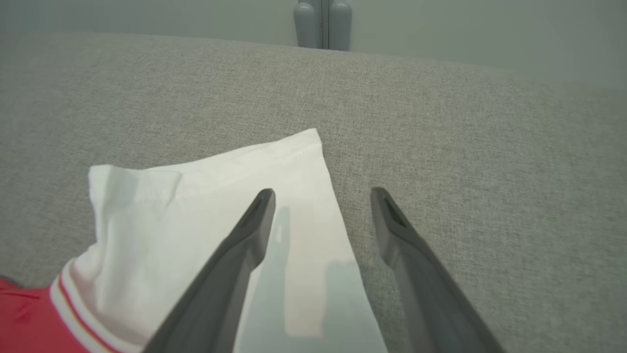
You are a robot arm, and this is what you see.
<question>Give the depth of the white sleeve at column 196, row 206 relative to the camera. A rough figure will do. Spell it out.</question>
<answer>One hundred fourteen millimetres.</answer>
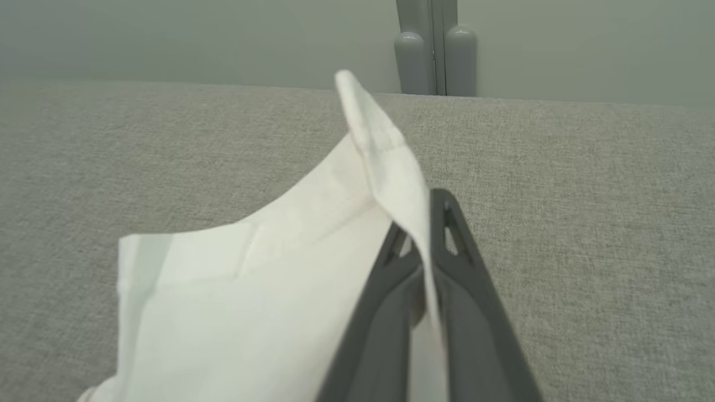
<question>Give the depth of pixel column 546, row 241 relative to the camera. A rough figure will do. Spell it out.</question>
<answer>One hundred forty-three millimetres.</answer>
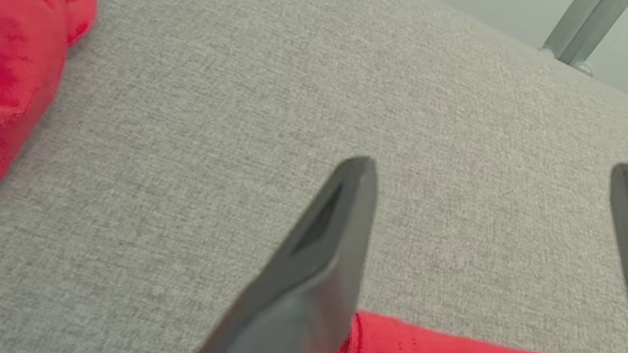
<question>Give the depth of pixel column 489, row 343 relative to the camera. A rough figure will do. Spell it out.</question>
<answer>Two hundred four millimetres.</answer>
